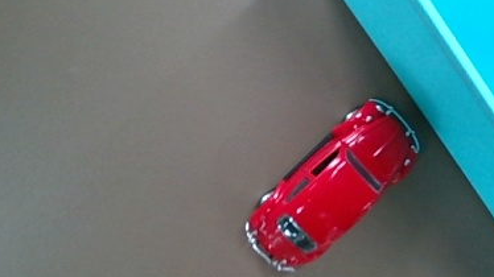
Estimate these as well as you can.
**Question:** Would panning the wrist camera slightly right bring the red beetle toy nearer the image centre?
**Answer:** yes

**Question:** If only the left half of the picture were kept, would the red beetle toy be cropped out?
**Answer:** yes

